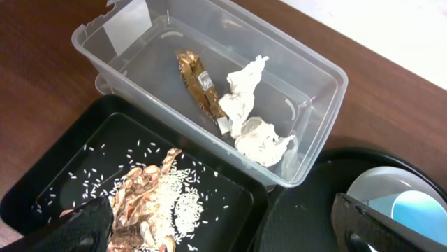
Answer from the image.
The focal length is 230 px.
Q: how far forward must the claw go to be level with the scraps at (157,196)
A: roughly 16.2 centimetres
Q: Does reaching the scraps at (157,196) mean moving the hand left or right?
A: left
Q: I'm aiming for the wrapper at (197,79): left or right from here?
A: left
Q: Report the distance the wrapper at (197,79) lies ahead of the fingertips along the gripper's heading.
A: roughly 28.5 centimetres
